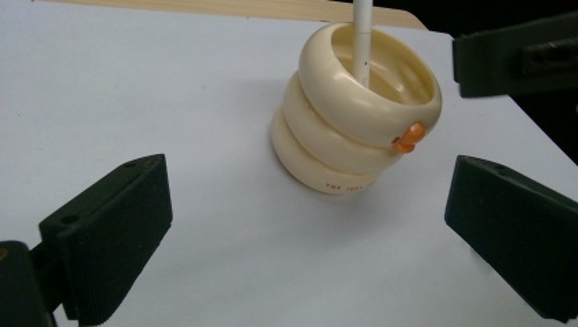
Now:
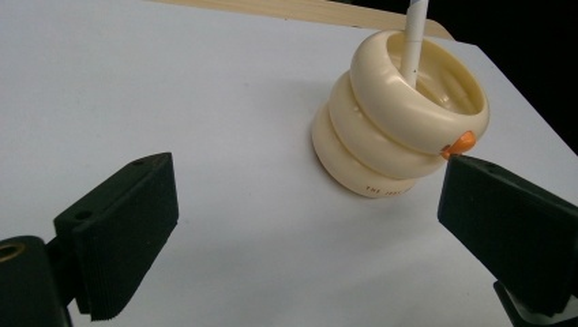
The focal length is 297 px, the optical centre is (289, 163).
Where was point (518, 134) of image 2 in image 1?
[489, 119]
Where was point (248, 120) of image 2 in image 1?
[205, 124]
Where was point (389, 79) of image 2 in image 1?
[333, 74]
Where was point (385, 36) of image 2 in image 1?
[330, 29]
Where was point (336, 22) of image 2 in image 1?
[301, 18]
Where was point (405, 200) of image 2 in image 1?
[372, 195]
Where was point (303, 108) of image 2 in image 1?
[264, 107]
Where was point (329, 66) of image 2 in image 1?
[292, 62]
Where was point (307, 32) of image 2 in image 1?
[269, 29]
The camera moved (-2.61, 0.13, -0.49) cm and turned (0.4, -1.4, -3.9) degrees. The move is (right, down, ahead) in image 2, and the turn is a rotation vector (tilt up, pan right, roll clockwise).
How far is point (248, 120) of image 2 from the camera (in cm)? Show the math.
Match in image 1: (205, 124)
Lens distortion: small
Without the rotation = (205, 124) rotated by (-0.4, 1.4, 3.9) degrees = (216, 121)
Shift in x = 216 - 248 = -32 px
Pixels from centre = 216 - 289 = -73 px
Depth = (focal length * move right - pixels from centre * move ahead) / shift = (297 * (-2.61) - (-73) * (-0.49)) / (-32) = (-775.17 - 35.77) / (-32) = -810.94 / (-32) = 25.3 cm
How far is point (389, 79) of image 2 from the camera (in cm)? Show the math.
Match in image 1: (333, 74)
Lens distortion: small
Without the rotation = (333, 74) rotated by (-0.4, 1.4, 3.9) degrees = (346, 79)
Shift in x = 346 - 389 = -43 px
Pixels from centre = 346 - 289 = 57 px
Depth = (focal length * move right - pixels from centre * move ahead) / shift = (297 * (-2.61) - 57 * (-0.49)) / (-43) = (-775.17 - (-27.93)) / (-43) = -747.24 / (-43) = 17.4 cm
